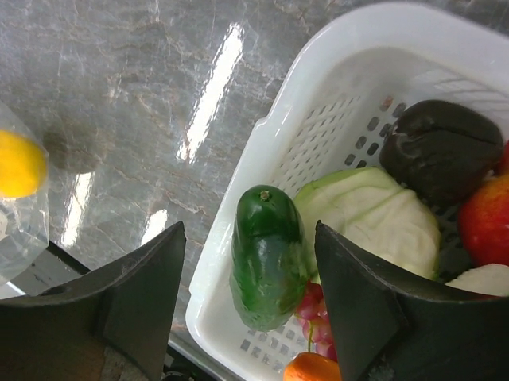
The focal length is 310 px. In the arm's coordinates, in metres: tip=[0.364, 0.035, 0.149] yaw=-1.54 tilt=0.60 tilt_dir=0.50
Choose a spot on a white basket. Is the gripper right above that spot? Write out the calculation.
White basket: at (386, 57)
Spot straight below the gripper: (248, 234)
Offset right in the image ≈ 0.051 m
Offset up in the image ≈ 0.077 m
Image right, in the arm's axes = (cos(yaw), sin(yaw)) = (cos(-1.54), sin(-1.54)) = (0.031, -1.000)
Image up, in the arm's axes = (-sin(yaw), cos(yaw)) = (1.000, 0.031)
Move = offset right × image right + offset up × image up = 0.051 × (0.031, -1.000) + 0.077 × (1.000, 0.031) = (0.079, -0.049) m
Goal = tip + move = (0.364, 0.035) + (0.079, -0.049) = (0.443, -0.014) m
Distance to move = √(0.079² + (-0.049)²) = 0.093 m
Lined up (within 0.02 m)? 0.093 ≥ 0.02, so no
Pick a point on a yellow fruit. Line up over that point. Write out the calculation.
Yellow fruit: at (24, 170)
Spot straight below the gripper: (248, 234)
Offset right in the image ≈ -0.273 m
Offset up in the image ≈ -0.014 m (measured in the arm's xy plane; from this camera angle, the point appears above the landing spot)
Image right, in the arm's axes = (cos(yaw), sin(yaw)) = (cos(-1.54), sin(-1.54)) = (0.031, -1.000)
Image up, in the arm's axes = (-sin(yaw), cos(yaw)) = (1.000, 0.031)
Move = offset right × image right + offset up × image up = -0.273 × (0.031, -1.000) + (-0.014) × (1.000, 0.031) = (-0.022, 0.273) m
Goal = tip + move = (0.364, 0.035) + (-0.022, 0.273) = (0.342, 0.308) m
Distance to move = √((-0.022)² + 0.273²) = 0.274 m
Lined up before the move (within 0.02 m)? 0.274 ≥ 0.02, so no
